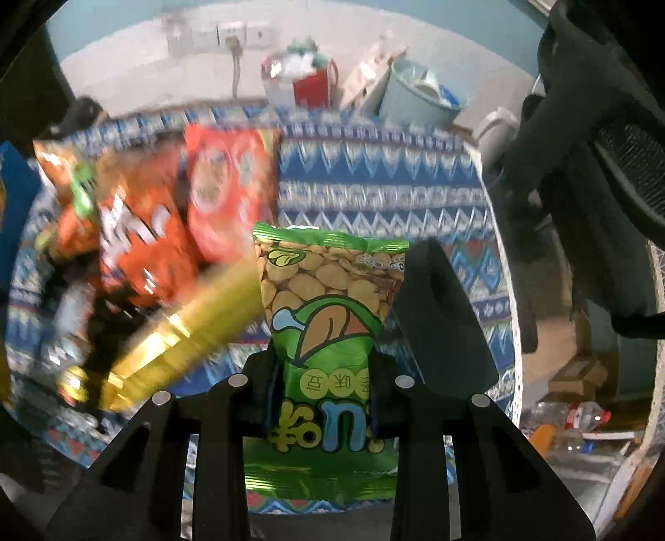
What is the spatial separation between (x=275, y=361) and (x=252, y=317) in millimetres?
95

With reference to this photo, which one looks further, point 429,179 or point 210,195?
point 429,179

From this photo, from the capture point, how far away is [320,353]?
8.7 cm

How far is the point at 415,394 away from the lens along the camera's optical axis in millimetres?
69

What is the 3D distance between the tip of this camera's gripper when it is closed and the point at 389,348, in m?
0.104

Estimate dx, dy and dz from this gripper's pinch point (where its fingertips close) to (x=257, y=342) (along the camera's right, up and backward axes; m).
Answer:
(-0.053, -0.024, -0.070)

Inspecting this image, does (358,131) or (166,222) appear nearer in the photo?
(166,222)

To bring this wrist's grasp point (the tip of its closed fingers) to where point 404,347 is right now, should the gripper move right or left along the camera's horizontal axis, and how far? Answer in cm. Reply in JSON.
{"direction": "right", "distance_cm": 7.1}

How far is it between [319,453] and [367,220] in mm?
215

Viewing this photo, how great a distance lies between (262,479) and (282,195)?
0.769 feet

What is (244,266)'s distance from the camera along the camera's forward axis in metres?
0.174

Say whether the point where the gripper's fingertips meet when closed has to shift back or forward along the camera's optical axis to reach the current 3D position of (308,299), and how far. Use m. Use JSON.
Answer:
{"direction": "back", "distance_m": 0.033}

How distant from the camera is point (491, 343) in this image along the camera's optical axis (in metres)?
0.202

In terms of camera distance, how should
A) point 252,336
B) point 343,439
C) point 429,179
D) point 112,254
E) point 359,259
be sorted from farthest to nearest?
1. point 429,179
2. point 252,336
3. point 112,254
4. point 359,259
5. point 343,439

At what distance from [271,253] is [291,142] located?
0.633 ft

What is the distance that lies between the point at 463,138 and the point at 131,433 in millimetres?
1189

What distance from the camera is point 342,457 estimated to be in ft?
0.219

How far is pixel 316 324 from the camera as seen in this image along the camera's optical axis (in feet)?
0.299

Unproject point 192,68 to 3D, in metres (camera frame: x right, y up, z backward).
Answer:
(-0.428, 0.664, -0.573)

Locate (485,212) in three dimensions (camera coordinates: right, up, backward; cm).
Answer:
(18.7, 6.4, -24.5)

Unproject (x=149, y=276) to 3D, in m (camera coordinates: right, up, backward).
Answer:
(-0.130, -0.006, -0.162)

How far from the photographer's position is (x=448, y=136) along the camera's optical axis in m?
0.276

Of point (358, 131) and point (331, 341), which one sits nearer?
point (331, 341)

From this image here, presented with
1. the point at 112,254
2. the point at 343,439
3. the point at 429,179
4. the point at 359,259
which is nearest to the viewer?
the point at 343,439

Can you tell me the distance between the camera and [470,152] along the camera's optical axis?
0.277m

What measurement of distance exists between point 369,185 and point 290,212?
0.089m

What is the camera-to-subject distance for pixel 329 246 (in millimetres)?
119
